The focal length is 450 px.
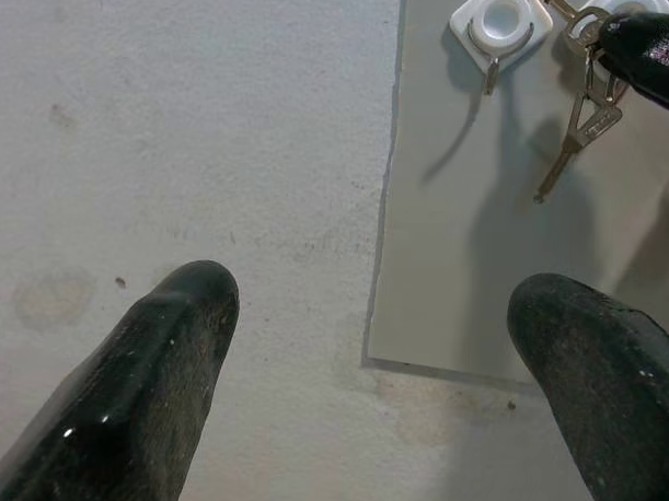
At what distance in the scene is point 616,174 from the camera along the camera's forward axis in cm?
23.3

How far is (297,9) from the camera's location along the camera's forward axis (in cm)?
26.3

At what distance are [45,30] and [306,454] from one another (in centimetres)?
34.1

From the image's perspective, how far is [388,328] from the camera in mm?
274

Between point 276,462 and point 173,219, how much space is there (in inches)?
7.21

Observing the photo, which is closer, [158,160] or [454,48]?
[454,48]

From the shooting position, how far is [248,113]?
27.8cm

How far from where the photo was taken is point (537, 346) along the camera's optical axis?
3.57 inches

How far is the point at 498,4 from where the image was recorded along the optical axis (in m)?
0.232

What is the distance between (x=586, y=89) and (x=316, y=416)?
0.255m

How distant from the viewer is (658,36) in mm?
174

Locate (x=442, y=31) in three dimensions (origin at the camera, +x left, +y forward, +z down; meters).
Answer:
(-0.061, 0.245, -0.124)

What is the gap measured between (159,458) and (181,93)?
267 mm

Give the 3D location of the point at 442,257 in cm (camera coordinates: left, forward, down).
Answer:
(-6.4, 26.2, 0.4)

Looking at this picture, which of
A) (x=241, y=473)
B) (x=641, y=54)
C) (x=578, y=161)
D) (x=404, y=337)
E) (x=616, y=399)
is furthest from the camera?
(x=241, y=473)

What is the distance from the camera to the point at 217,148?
286 millimetres

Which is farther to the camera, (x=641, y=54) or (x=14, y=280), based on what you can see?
(x=14, y=280)

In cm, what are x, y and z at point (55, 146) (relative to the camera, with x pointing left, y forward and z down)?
(19.7, 31.3, -7.4)

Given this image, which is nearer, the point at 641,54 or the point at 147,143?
the point at 641,54

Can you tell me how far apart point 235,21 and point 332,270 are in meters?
0.166

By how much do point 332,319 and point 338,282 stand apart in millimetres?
25

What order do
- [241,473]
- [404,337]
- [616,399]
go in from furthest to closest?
1. [241,473]
2. [404,337]
3. [616,399]

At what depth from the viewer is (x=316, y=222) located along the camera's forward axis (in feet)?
0.912
